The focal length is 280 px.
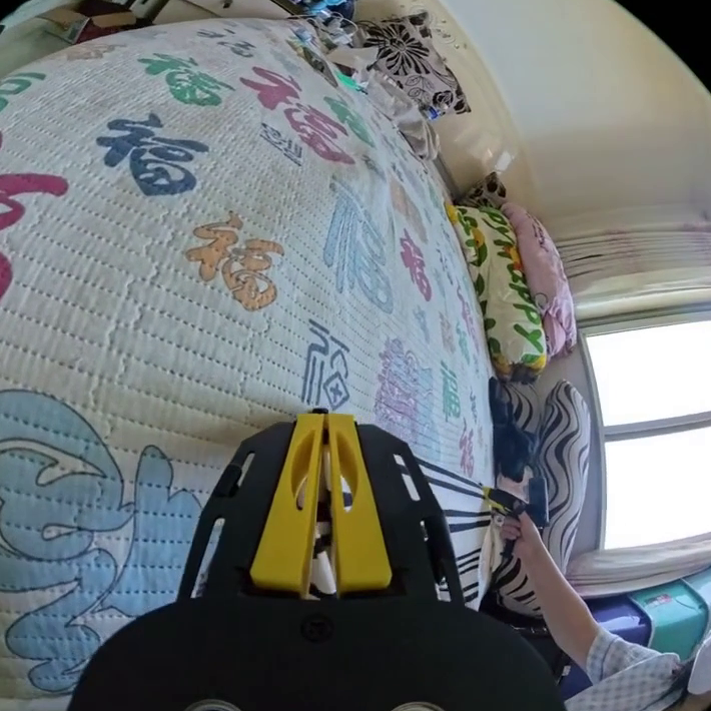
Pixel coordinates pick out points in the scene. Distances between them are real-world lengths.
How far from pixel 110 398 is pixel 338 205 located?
314mm

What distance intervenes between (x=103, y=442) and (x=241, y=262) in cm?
14.5

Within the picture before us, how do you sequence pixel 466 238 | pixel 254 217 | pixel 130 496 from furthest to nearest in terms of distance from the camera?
1. pixel 466 238
2. pixel 254 217
3. pixel 130 496

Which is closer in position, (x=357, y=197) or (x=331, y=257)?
(x=331, y=257)

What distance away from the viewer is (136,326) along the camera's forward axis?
0.120 metres

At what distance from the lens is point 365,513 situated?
0.071 m

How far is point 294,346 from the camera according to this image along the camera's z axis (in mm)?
211

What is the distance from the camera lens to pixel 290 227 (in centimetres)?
24.0

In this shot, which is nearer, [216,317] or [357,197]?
[216,317]

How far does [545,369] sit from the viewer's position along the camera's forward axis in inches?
62.99

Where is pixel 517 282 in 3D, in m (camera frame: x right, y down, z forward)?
(0.857, -0.409, 1.372)

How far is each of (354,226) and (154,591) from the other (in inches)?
15.77

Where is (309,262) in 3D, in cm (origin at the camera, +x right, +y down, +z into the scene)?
(-4.0, -8.5, 25.0)

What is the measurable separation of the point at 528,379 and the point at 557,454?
1.750 feet

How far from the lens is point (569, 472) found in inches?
38.13

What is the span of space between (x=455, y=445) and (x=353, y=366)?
0.344 metres

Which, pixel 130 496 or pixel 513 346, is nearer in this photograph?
pixel 130 496

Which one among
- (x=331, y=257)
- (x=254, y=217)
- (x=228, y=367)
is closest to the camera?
(x=228, y=367)

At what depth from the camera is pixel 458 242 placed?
4.105 feet

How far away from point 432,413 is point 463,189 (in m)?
2.022

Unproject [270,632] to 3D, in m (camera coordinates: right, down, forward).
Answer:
(-0.015, 0.052, 0.034)

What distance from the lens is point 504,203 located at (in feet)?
5.550

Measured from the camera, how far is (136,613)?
0.069 metres
